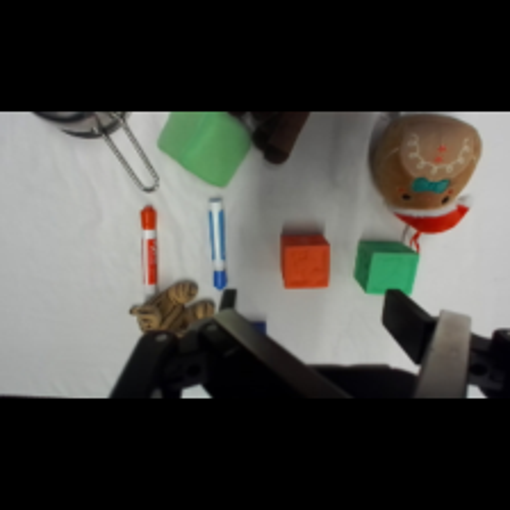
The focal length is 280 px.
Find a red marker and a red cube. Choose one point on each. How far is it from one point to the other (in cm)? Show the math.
Red marker: at (149, 244), depth ≈ 37.2 cm
Red cube: at (306, 258), depth ≈ 34.1 cm
Gap in the image plane ≈ 20.7 cm
Depth gap = 37.2 - 34.1 = 3.1 cm
Total distance = √(gap in the image plane² + depth gap²) = √(20.7² + 3.1²) = 20.9 cm
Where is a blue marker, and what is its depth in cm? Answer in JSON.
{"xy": [217, 242], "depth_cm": 36.7}
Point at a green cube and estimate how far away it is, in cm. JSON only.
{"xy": [385, 267], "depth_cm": 34.2}
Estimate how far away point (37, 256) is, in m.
0.396
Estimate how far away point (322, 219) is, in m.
0.372
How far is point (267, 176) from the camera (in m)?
0.355
